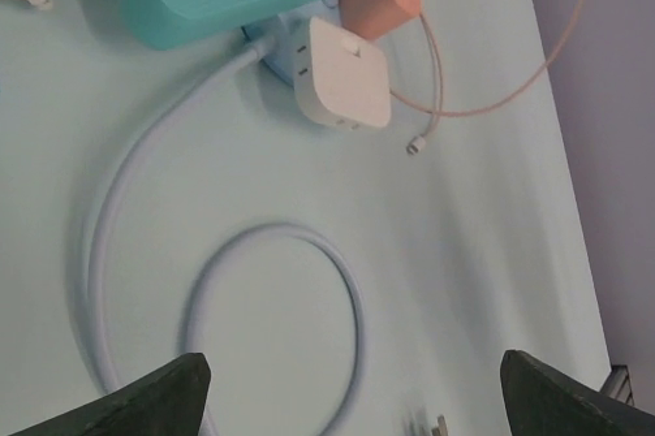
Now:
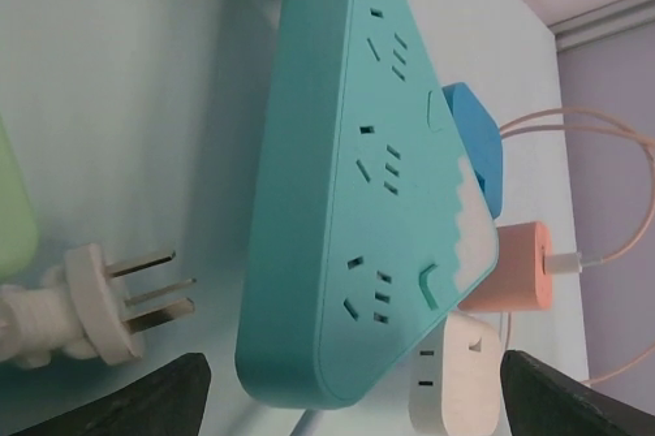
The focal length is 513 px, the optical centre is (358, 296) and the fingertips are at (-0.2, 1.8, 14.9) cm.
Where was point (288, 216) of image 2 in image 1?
out of view
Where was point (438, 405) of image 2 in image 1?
[312, 83]
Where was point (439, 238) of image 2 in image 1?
out of view
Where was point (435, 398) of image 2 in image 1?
[309, 78]
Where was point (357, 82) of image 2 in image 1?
out of view
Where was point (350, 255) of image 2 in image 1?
out of view
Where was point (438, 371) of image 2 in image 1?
[309, 59]
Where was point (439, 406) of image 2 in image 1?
[312, 83]
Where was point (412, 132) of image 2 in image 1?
out of view
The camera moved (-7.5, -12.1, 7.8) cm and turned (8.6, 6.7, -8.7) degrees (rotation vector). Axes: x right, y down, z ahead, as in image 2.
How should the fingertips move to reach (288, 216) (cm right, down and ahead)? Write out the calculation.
Match in image 1: out of view, so can't triangulate
Depth ≈ 13.4 cm
Right of the camera = (x - centre x) × depth / focal length = (288 - 358) × 13.4 / 513 = -1.8 cm
Down from the camera = (y - centre y) × depth / focal length = (216 - 296) × 13.4 / 513 = -2.1 cm
Offset = (right, down, depth) - fingertips = (-1.8, -2.1, 13.4) - (-0.2, 1.8, 14.9) = (-1.6, -3.9, -1.5) cm
Between the fingers? no
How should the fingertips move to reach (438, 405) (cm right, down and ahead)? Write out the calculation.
Match in image 1: (312, 83)
Lens distortion: small
Corrected for the turn = (312, 83) rotated by (-8.6, -6.7, 8.7) degrees = (281, 157)
Disparity in y = 157 - 405 = -248 px
Pixels from centre = 157 - 296 = -139 px
Depth = (focal length × move down - pixels from centre × move ahead) / disparity = (513 × (-12.1) - (-139) × 7.8) / (-248) = (-6207.3 - (-1084.2)) / (-248) = -5123.1 / (-248) = 20.7 cm
Right of the camera = (x - centre x) × depth / focal length = (438 - 358) × 20.7 / 513 = 3.2 cm
Down from the camera = (y - centre y) × depth / focal length = (405 - 296) × 20.7 / 513 = 4.4 cm
Offset = (right, down, depth) - fingertips = (3.2, 4.4, 20.7) - (-0.2, 1.8, 14.9) = (3.4, 2.6, 5.8) cm
Between the fingers? no
